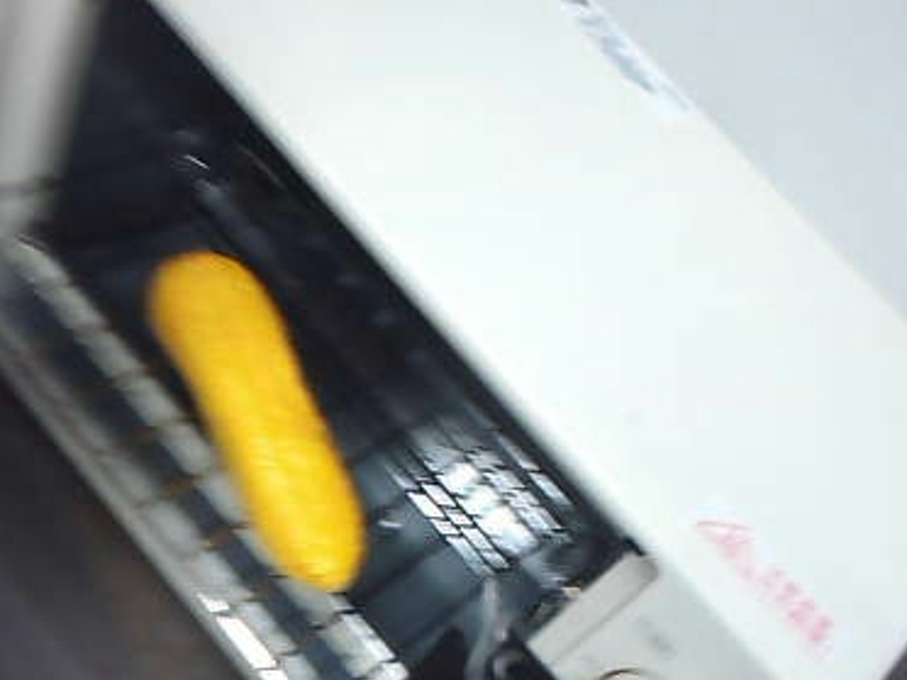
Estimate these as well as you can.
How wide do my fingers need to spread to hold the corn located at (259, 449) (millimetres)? The corn located at (259, 449) is roughly 37mm across.
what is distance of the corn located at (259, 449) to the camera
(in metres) The range from the camera to the corn located at (259, 449) is 0.369m.
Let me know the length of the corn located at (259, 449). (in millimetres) From one end to the other, the corn located at (259, 449) is roughly 131mm.
